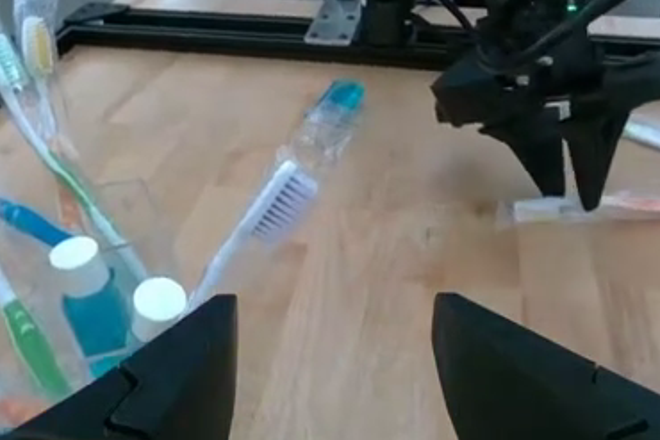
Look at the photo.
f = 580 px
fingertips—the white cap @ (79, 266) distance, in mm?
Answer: ~190 mm.
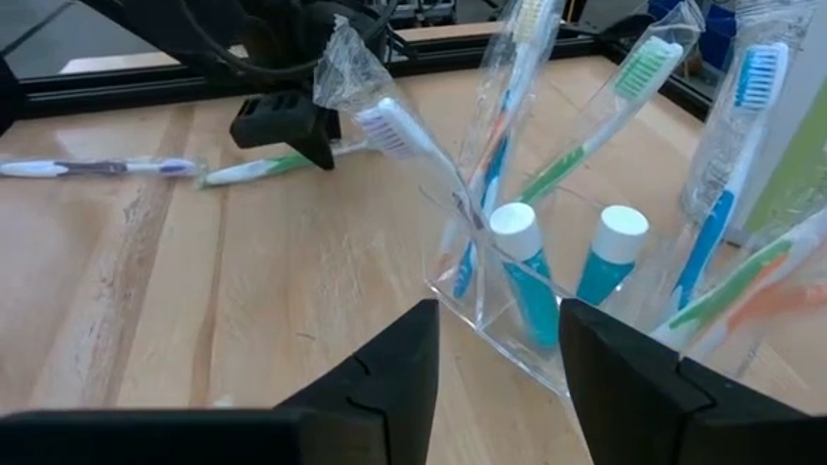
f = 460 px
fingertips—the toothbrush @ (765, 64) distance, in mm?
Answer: ~179 mm.
